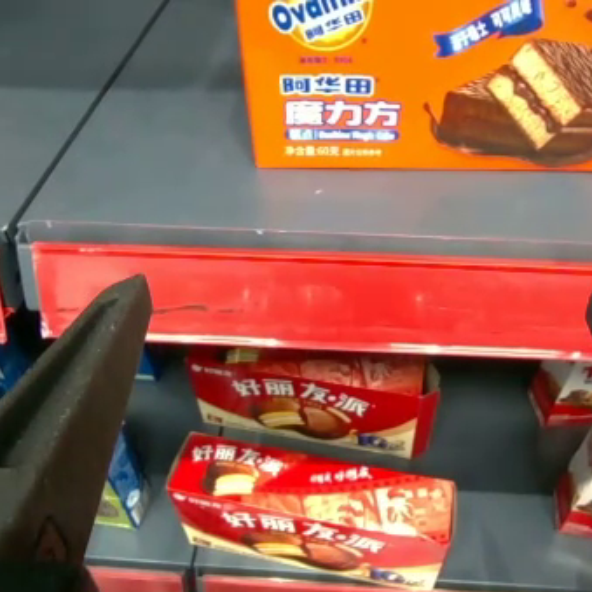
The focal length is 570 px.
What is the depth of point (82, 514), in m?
0.088
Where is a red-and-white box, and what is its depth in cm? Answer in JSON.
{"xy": [297, 509], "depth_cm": 48.2}
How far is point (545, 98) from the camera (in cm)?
24.0
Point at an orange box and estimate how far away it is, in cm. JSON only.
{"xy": [399, 84], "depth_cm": 23.8}
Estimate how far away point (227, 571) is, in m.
0.551
